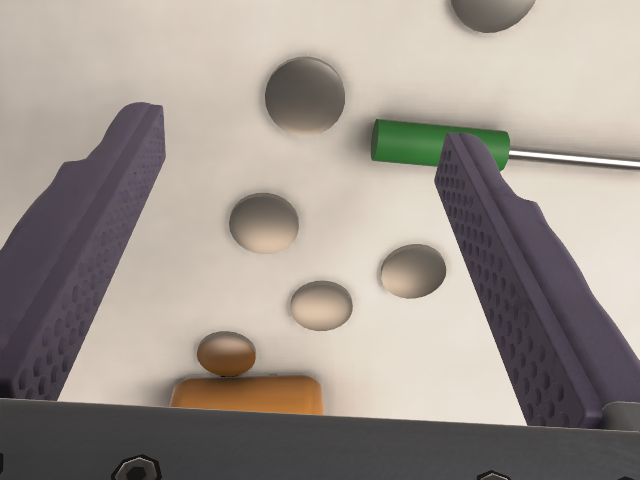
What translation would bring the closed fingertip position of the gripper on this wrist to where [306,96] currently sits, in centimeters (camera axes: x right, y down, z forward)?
(-0.1, -2.5, 4.3)

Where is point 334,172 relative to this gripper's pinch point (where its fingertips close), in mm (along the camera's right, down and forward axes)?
(10, 0, 65)

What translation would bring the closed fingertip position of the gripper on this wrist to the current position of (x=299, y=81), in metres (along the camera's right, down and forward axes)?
(-0.003, -0.030, 0.039)

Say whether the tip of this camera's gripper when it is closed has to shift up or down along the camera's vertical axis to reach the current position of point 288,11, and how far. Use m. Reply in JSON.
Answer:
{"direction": "up", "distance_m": 0.051}

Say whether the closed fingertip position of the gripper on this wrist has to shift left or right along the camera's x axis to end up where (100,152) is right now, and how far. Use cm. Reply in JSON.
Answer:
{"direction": "left", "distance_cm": 4.6}

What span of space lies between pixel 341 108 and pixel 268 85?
1.12 inches

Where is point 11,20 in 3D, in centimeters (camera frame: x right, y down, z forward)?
(-10.7, -7.6, 19.4)

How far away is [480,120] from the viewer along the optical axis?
8.64 inches

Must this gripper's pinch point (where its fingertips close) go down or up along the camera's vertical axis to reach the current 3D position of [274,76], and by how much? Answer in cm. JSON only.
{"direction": "up", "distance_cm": 3.1}

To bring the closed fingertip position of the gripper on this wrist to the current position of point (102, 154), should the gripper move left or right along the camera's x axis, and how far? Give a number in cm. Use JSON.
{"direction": "left", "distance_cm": 4.5}

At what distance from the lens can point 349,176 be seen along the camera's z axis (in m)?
0.232

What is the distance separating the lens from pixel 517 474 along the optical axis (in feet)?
0.199

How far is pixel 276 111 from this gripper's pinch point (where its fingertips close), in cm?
5.2

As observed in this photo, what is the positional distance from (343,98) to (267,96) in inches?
1.11

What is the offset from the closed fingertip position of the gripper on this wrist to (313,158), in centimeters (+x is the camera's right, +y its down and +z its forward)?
(0.2, -0.5, 6.1)

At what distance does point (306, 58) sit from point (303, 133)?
0.094 feet

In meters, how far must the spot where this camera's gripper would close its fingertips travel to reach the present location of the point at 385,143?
0.051

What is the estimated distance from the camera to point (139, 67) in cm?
20.5

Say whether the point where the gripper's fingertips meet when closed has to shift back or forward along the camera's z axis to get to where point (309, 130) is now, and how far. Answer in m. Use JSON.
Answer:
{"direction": "forward", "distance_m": 0.051}

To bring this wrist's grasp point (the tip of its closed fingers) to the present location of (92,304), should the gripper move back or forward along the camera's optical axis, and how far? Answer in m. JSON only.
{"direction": "back", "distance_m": 0.060}
